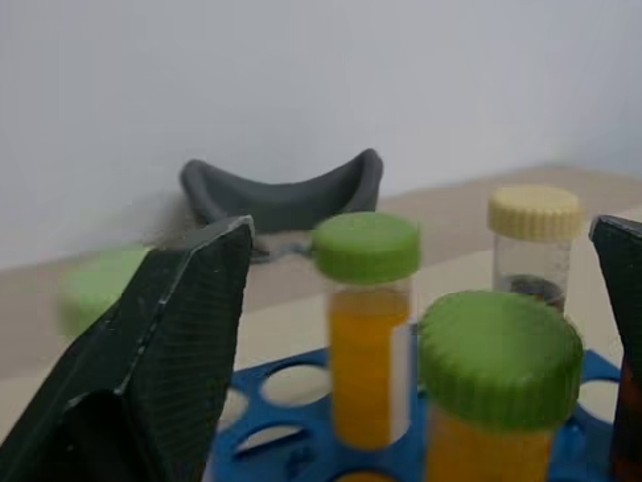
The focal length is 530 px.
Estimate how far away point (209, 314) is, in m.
0.08
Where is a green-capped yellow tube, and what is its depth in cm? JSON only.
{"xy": [502, 411], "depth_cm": 9.6}
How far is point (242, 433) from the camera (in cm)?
18.0
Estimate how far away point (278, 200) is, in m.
0.51
